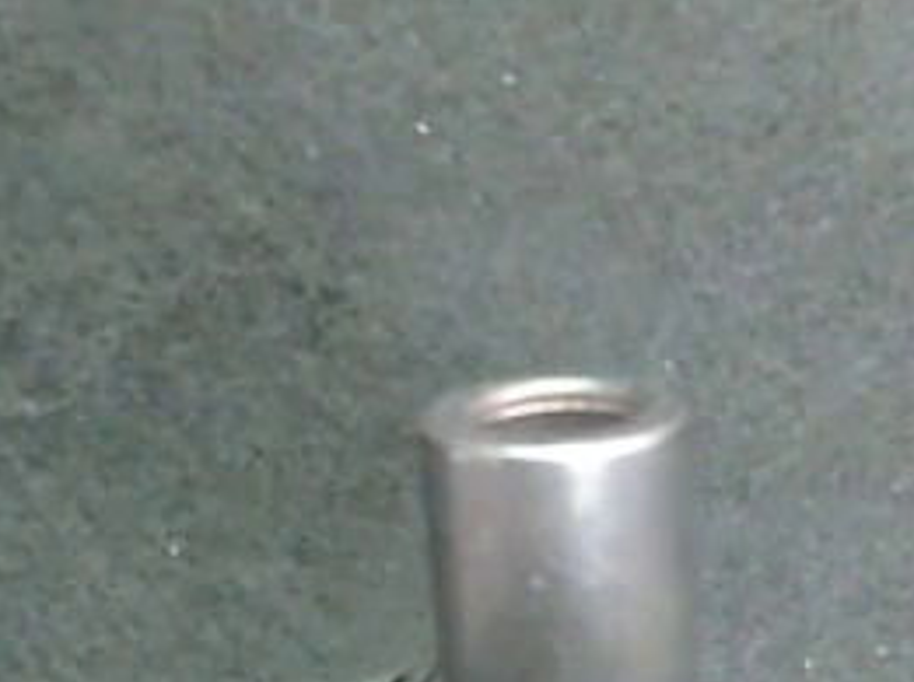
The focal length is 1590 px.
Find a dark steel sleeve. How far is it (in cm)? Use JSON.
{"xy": [555, 473], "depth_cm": 11.0}
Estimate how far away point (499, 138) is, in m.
0.17
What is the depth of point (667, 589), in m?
0.12
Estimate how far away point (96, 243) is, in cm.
17.3
